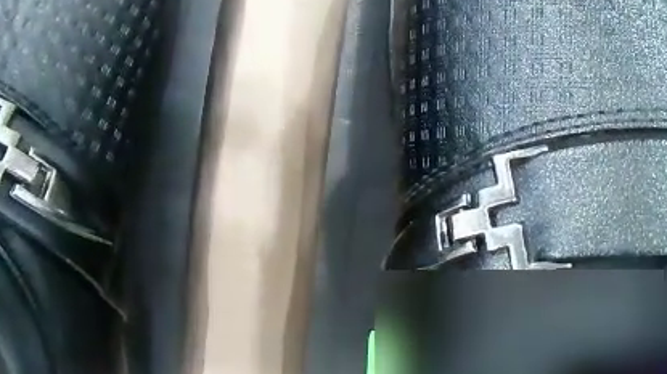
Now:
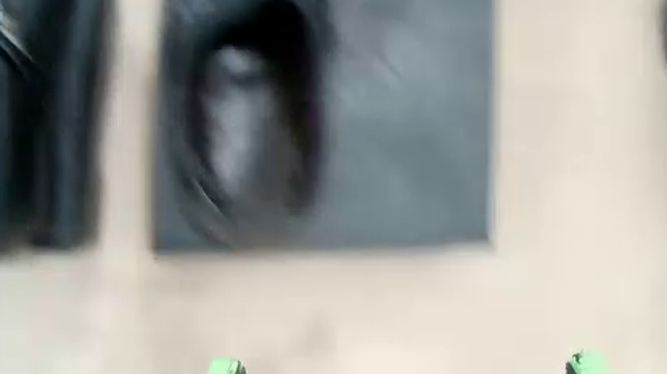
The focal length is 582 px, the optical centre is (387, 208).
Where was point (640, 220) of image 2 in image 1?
out of view
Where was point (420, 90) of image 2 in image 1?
out of view
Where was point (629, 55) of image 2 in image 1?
out of view
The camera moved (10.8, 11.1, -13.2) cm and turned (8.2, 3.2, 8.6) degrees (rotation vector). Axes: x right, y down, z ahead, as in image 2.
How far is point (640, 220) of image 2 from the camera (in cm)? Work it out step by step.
In image 1: out of view, so can't triangulate
Estimated depth ~ 46.5 cm
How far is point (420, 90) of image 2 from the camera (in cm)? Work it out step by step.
In image 1: out of view, so can't triangulate
Estimated depth ~ 35.1 cm
